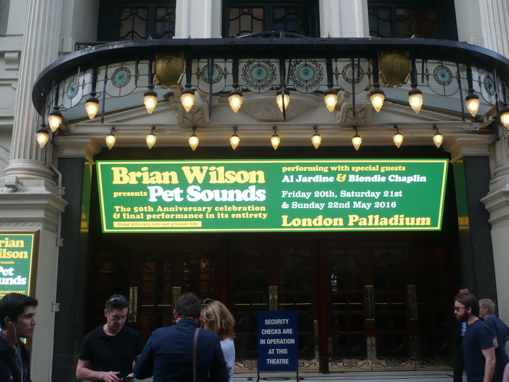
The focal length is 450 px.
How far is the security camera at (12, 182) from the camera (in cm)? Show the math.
Opposite edges: (4, 183), (21, 183)
True span: about 27.0 cm
Apparent span = 21 - 4 = 17 px
Distance = focal length * true span / apparent span = 450 * 27.0 / 17 = 714.7 cm
